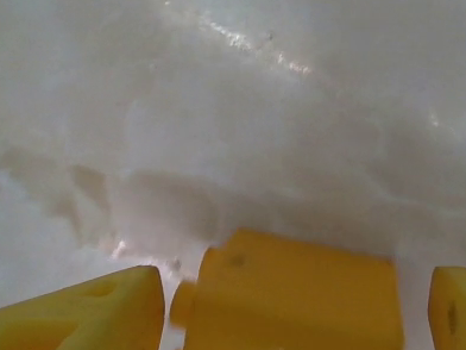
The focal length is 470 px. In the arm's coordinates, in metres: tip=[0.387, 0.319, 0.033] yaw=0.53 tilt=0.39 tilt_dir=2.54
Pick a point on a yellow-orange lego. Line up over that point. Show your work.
Yellow-orange lego: pixel (282, 316)
Going straight down, the gripper lands at: (297, 290)
Error right in the picture ≈ 0.000 m
Error up in the picture ≈ 0.001 m
Picture right, in the arm's axes = (cos(yaw), sin(yaw)) = (cos(0.53), sin(0.53)) = (0.863, 0.506)
Picture up, in the arm's axes = (-sin(yaw), cos(yaw)) = (-0.506, 0.863)
Move = error right × picture right + error up × picture up = 0.000 × (0.863, 0.506) + 0.001 × (-0.506, 0.863) = (-0.001, 0.001) m
Goal = tip + move = (0.387, 0.319) + (-0.001, 0.001) = (0.386, 0.320) m
Distance to move = √((-0.001)² + 0.001²) = 0.001 m
Lined up before the move (within 0.02 m)? 0.001 < 0.02, so yes
